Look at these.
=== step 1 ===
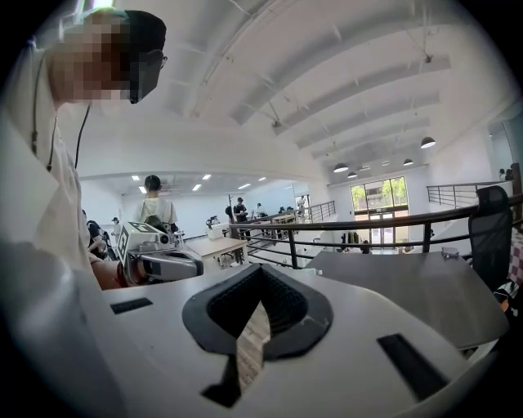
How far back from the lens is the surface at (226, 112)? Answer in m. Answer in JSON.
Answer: {"value_m": 2.14}
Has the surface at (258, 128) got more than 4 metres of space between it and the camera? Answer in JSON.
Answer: {"value": false}
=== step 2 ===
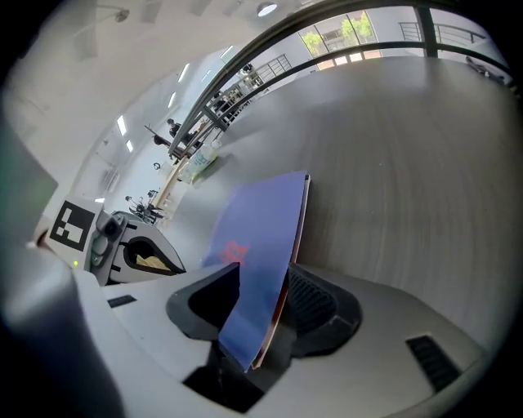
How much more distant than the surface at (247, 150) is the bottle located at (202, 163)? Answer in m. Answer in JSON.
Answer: {"value_m": 0.12}
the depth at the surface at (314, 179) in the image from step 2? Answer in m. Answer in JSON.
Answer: {"value_m": 0.14}
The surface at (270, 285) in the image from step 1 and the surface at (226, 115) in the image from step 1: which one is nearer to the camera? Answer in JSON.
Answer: {"value": "surface at (270, 285) in the image from step 1"}
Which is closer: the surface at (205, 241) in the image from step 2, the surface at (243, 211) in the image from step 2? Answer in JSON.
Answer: {"value": "surface at (243, 211) in the image from step 2"}
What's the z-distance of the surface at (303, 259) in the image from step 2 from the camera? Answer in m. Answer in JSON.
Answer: {"value_m": 0.10}
